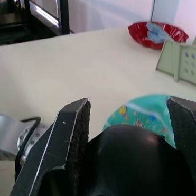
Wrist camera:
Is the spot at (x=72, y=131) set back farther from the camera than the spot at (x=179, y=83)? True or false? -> False.
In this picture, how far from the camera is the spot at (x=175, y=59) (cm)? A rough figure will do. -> Around 56 centimeters.
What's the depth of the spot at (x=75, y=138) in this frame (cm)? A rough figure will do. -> About 7 centimeters.
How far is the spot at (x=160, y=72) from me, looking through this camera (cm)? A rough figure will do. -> Its depth is about 62 centimeters.
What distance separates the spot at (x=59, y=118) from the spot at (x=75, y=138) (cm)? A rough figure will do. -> Looks like 1 centimeter.
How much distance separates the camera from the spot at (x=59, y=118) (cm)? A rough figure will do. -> 7 centimeters from the camera.
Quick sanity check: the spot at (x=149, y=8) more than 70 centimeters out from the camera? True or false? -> True.
